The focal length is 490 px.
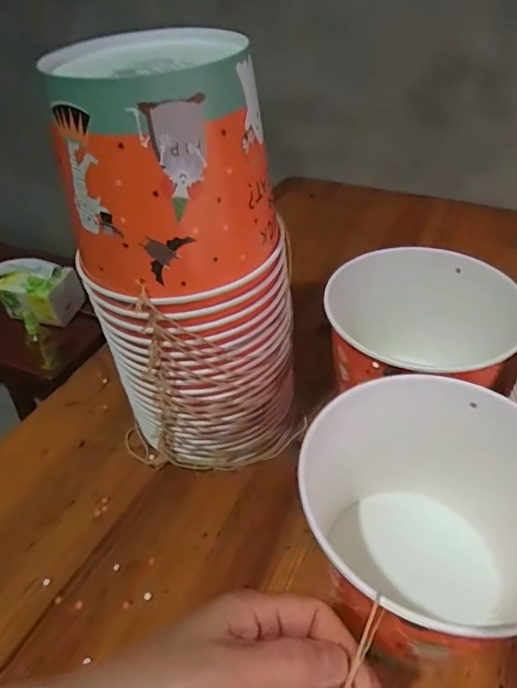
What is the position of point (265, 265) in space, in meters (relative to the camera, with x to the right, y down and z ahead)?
(0.005, -0.058, 0.358)

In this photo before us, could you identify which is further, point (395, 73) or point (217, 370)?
point (395, 73)

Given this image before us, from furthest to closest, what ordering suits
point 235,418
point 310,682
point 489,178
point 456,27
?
point 489,178
point 456,27
point 235,418
point 310,682

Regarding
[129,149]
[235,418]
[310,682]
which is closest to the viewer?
[310,682]

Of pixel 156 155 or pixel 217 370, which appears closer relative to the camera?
pixel 156 155

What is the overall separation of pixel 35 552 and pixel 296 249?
19.40 inches

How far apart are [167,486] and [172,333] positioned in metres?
0.176

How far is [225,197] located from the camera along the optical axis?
309mm

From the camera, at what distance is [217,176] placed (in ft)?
0.980

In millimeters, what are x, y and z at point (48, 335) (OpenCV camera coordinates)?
(-380, -15, 881)

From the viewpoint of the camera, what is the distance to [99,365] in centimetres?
57.1

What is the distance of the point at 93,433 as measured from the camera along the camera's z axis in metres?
0.502

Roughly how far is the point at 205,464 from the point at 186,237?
0.233 meters

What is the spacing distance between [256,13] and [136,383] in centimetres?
74.6

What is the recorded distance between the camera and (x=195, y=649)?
217mm

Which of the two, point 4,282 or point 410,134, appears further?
point 4,282

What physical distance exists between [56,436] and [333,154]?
0.708m

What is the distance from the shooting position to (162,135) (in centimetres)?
27.4

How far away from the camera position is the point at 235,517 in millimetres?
420

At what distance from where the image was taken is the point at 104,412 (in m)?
0.527

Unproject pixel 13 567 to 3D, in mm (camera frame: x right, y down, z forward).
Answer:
(-203, 185, 402)

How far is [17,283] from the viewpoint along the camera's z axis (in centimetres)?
93.9

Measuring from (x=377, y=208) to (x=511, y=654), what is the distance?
627mm
